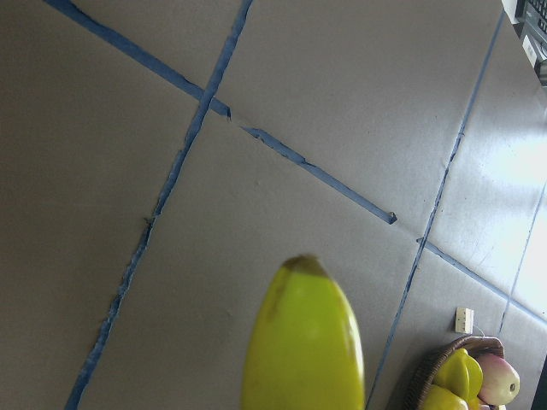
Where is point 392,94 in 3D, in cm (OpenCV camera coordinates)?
(14.3, -13.6, 48.0)

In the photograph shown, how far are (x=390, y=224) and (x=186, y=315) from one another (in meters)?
0.293

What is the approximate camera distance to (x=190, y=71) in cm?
31.5

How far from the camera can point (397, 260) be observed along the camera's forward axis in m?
0.539

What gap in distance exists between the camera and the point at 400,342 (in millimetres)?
576

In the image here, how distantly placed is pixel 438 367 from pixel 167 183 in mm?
479

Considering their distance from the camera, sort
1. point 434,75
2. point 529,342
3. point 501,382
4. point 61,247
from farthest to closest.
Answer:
point 529,342
point 501,382
point 434,75
point 61,247

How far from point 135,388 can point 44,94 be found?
235 millimetres

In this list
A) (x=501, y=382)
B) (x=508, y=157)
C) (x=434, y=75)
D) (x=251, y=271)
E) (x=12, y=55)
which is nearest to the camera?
(x=12, y=55)

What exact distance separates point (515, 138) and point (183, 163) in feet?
2.175

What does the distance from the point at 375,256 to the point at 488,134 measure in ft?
1.068

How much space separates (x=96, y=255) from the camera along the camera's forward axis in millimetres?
291

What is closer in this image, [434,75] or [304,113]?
[304,113]

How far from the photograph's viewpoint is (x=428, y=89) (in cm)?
52.6

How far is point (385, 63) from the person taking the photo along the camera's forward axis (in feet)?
1.521

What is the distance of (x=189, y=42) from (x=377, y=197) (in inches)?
11.41

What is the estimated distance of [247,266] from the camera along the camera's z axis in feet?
1.246

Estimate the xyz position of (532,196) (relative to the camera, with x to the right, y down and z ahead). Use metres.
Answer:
(0.539, -0.022, 0.825)

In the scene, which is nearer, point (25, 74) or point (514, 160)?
point (25, 74)

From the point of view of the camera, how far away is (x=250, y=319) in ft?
1.289

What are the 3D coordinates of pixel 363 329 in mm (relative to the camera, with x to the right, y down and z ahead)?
(116, 158, 514)

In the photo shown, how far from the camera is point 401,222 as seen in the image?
1.744 ft

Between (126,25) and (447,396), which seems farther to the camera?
(447,396)
